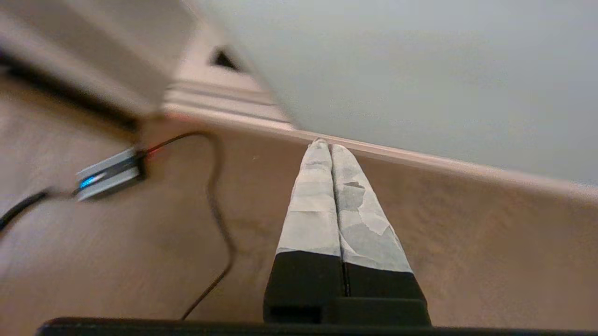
Along the camera's viewing axis, the spot at (x=85, y=289) is 38 inches out.
The segment joining the spot at (x=140, y=158) and the spot at (x=85, y=289) has a length of 18 inches.
In this photo, of the spot at (x=135, y=180) and the spot at (x=423, y=66), the one closer to the camera is the spot at (x=423, y=66).
The spot at (x=140, y=158) sits 39 inches from the camera.
The estimated depth of the spot at (x=167, y=276) from the camera is 36 inches.
The spot at (x=449, y=144) is at a depth of 24 inches.
